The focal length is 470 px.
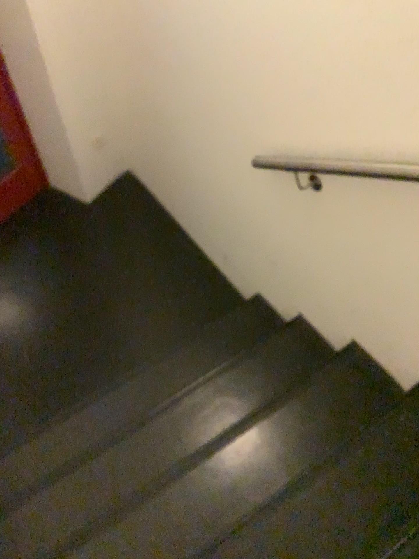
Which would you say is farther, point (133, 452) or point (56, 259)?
point (56, 259)

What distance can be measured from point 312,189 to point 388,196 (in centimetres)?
32

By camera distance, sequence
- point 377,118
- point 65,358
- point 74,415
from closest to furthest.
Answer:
point 377,118
point 74,415
point 65,358

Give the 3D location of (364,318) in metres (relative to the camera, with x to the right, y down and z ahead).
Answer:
(0.55, 0.16, 1.66)

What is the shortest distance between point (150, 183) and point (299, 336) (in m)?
1.44

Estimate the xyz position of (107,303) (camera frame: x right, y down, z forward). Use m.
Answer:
(-0.54, 0.16, 2.51)

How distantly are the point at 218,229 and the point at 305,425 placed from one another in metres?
1.11

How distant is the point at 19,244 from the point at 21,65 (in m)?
0.99

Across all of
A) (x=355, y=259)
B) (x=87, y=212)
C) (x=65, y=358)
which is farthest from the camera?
(x=87, y=212)

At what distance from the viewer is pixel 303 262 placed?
184 centimetres

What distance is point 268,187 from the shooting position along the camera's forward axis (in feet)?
5.86

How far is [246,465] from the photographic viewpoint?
153 cm

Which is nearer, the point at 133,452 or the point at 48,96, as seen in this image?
the point at 133,452

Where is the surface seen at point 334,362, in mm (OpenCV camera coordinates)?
(466, 330, 1755)

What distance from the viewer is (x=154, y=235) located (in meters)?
2.79

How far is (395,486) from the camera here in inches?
52.0

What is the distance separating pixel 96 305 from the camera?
98.3 inches

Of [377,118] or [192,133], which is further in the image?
[192,133]

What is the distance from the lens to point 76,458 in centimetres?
175

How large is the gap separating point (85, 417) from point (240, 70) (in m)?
1.48

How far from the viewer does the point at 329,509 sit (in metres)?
1.30

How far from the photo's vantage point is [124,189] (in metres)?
3.00

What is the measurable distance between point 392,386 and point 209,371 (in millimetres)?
698
